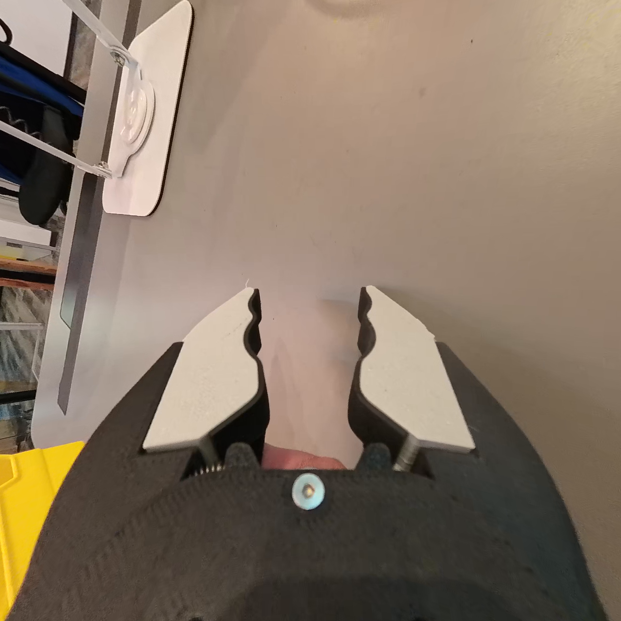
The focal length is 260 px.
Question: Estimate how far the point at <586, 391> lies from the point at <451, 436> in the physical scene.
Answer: 75 mm

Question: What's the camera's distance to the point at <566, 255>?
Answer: 101 mm

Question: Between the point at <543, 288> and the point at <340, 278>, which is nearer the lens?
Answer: the point at <543, 288>

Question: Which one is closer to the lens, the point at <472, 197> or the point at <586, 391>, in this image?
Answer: the point at <586, 391>

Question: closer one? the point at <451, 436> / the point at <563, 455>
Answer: the point at <451, 436>

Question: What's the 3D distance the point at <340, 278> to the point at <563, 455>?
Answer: 121 mm

